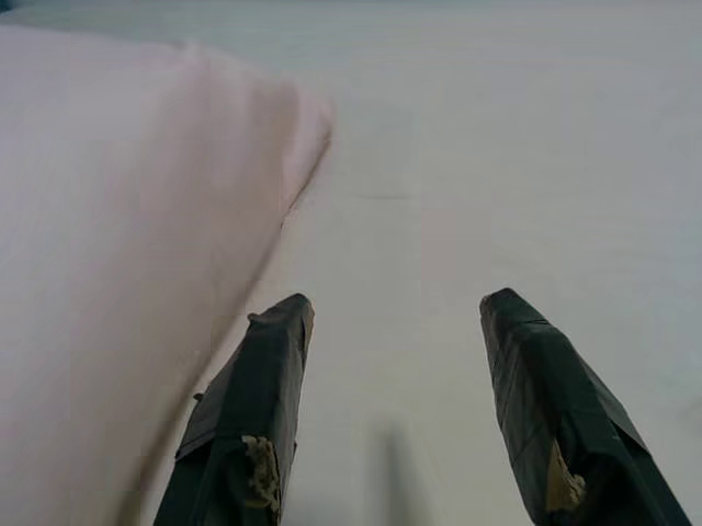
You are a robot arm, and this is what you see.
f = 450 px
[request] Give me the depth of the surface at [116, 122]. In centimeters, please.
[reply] The surface at [116, 122] sits about 20.0 centimeters away.
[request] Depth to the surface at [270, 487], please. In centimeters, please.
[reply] Looks like 6.7 centimeters.
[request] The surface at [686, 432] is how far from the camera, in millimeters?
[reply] Close to 195 millimeters.
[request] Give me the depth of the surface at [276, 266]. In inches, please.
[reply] I'd estimate 11.2 inches.
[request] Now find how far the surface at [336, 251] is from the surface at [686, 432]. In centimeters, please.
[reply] It's about 20.0 centimeters.
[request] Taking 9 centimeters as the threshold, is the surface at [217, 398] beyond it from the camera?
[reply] No
